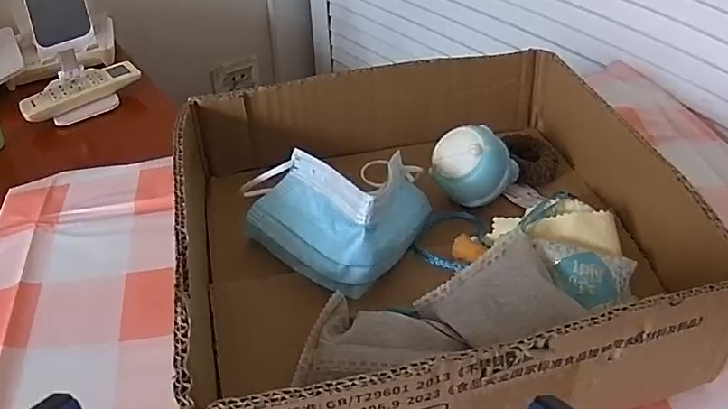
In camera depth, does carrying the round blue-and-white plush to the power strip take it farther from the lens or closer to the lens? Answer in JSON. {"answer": "farther"}
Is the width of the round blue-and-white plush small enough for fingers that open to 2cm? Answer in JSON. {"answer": false}
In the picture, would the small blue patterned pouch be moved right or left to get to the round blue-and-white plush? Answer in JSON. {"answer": "left"}
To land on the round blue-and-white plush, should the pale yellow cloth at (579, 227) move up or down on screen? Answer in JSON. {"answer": "up"}
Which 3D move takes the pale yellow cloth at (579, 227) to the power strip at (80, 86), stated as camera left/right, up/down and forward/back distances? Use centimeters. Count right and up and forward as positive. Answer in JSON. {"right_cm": -37.9, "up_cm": 15.4, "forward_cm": 33.6}
